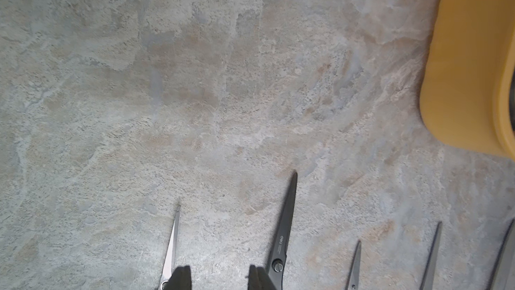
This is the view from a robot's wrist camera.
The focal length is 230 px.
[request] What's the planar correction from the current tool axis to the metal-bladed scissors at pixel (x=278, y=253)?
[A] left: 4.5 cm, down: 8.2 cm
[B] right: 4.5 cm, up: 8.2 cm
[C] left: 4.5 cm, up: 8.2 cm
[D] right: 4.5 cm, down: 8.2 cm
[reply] [D]
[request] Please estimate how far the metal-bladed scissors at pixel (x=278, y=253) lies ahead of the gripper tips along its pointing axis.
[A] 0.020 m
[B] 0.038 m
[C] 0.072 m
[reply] [C]
